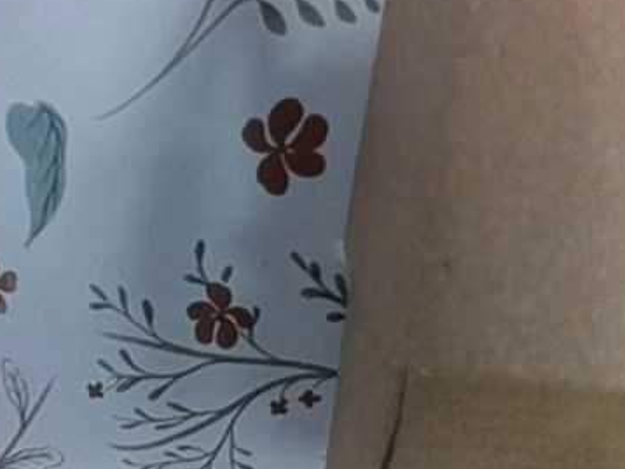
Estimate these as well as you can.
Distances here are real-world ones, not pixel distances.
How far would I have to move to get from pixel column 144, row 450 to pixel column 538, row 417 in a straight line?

The 3D distance between pixel column 144, row 450 and pixel column 538, row 417 comes to 8.2 centimeters.

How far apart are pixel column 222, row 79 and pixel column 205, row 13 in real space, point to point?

Pixel column 205, row 13 lies at a distance from pixel column 222, row 79 of about 1.3 centimeters.

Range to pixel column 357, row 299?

Along the camera's viewing axis, pixel column 357, row 299 is 11.1 centimeters out.

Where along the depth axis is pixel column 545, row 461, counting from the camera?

From where the picture was taken, pixel column 545, row 461 is about 10.7 centimeters away.

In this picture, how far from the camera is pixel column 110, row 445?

From the viewpoint of this photo, pixel column 110, row 445 is 12.0 centimeters away.

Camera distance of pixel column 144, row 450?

Pixel column 144, row 450 sits 12.1 centimeters from the camera.

